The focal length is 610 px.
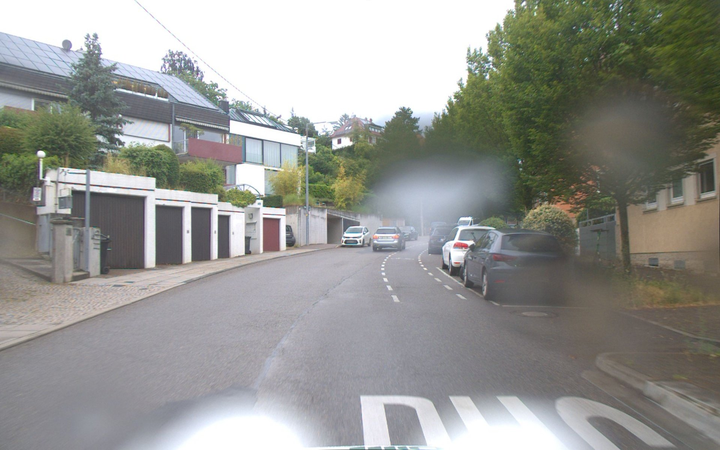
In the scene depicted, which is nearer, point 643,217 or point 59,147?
point 59,147

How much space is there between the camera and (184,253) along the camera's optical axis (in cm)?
2360

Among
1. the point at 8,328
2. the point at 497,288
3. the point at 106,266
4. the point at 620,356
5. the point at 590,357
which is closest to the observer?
the point at 620,356

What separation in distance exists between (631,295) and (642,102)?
3.59 metres

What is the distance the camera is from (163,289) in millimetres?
13600

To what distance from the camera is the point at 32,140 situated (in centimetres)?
1866

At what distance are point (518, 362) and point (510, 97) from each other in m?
7.86

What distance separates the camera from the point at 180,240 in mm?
23440

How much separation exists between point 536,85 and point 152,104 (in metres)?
32.4

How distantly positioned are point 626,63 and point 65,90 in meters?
33.2

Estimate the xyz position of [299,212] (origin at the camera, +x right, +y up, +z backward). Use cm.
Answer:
(-485, 60, -4388)

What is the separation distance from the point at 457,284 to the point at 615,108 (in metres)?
6.13

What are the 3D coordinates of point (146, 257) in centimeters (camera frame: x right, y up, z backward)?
(-717, -114, -1983)

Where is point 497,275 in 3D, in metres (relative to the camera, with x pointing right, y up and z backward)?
(2.62, -1.02, -12.08)

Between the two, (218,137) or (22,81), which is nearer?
(22,81)

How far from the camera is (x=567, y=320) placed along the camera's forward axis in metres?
9.99

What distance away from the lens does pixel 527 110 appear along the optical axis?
41.8 feet

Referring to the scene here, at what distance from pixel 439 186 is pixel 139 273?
89.2ft

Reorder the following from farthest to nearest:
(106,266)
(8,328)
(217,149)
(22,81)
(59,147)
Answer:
(217,149), (22,81), (59,147), (106,266), (8,328)

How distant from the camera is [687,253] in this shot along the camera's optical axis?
1733 cm

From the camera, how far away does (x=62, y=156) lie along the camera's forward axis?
18892 mm

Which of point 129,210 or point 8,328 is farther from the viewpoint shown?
point 129,210

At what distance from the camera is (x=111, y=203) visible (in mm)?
19075
